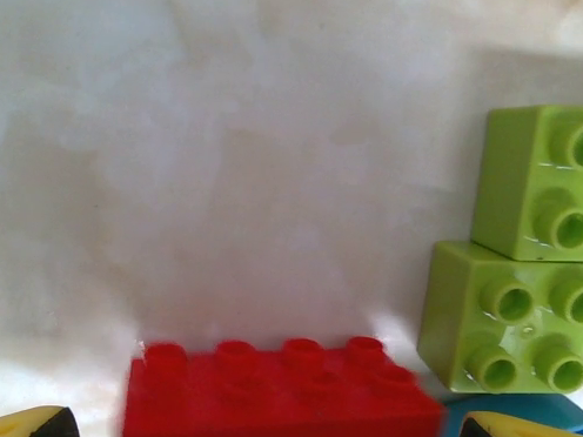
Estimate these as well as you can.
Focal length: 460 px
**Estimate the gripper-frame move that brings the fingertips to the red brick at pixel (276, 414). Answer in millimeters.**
right by 2 mm, up by 6 mm and back by 1 mm

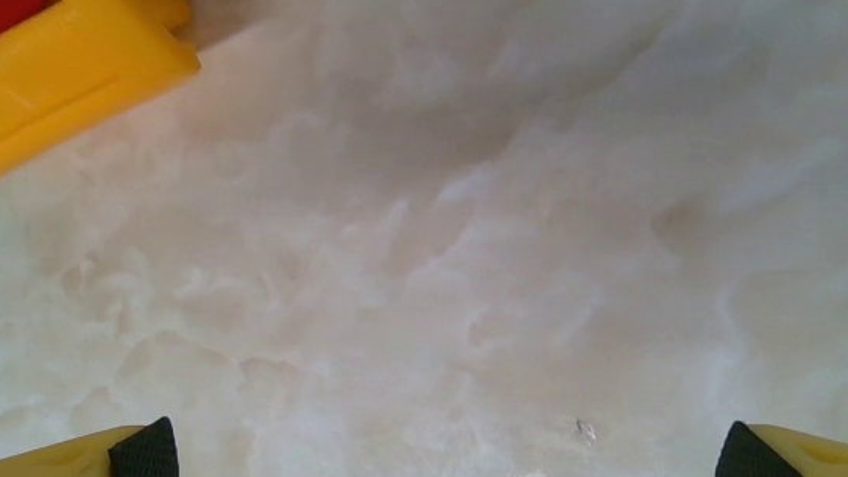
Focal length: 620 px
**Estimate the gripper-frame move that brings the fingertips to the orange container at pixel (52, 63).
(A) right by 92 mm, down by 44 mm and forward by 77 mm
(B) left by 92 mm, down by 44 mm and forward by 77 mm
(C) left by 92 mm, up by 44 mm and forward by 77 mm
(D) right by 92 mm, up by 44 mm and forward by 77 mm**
C

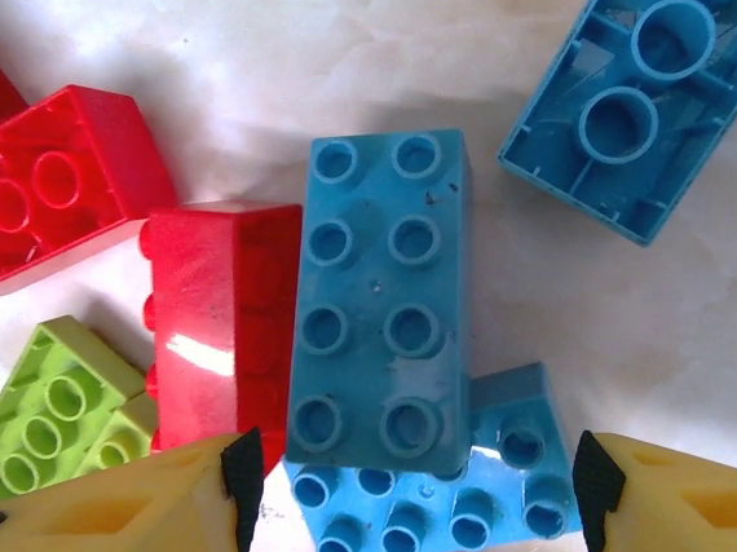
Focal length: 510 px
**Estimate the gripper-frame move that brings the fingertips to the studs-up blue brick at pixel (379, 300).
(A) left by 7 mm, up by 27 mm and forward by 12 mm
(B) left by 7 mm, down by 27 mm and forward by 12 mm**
A

